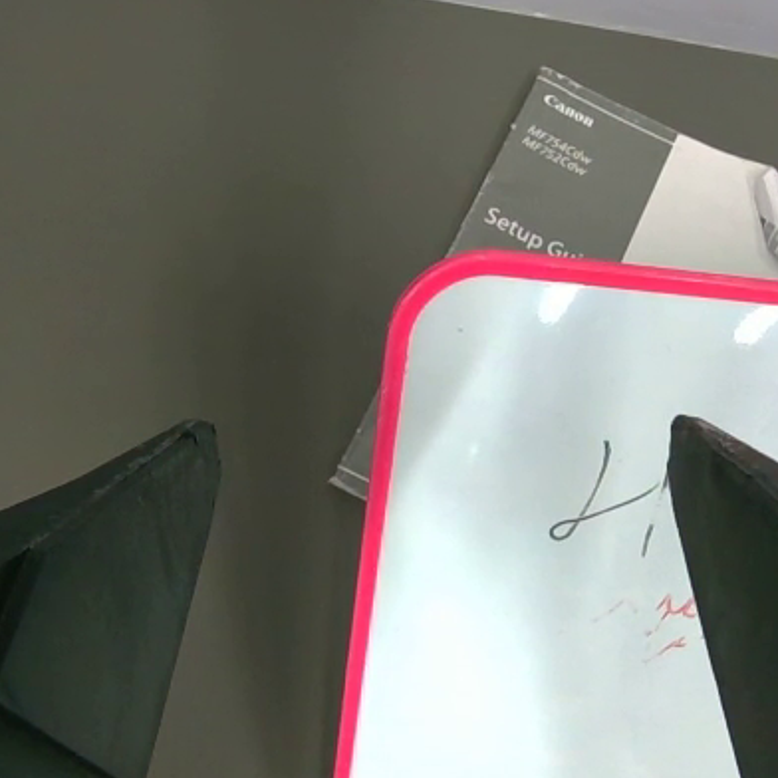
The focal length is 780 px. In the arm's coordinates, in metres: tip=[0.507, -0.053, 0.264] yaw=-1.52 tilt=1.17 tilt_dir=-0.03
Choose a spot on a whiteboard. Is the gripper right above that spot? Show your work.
Whiteboard: pixel (532, 673)
Going straight down, the gripper lands at: (392, 480)
Error right in the image ~ 0.054 m
Error up in the image ~ -0.058 m
Image right, in the arm's axes = (cos(yaw), sin(yaw)) = (cos(-1.52), sin(-1.52)) = (0.051, -0.999)
Image up, in the arm's axes = (-sin(yaw), cos(yaw)) = (0.999, 0.051)
Move = error right * image right + error up * image up = 0.054 * (0.051, -0.999) + (-0.058) * (0.999, 0.051) = (-0.055, -0.057) m
New position = tip + move = (0.507, -0.053) + (-0.055, -0.057) = (0.452, -0.110) m
Length of the move = sqrt((-0.055)**2 + (-0.057)**2) = 0.079 m
Lined up (within 0.02 m)? 0.079 >= 0.02, so no
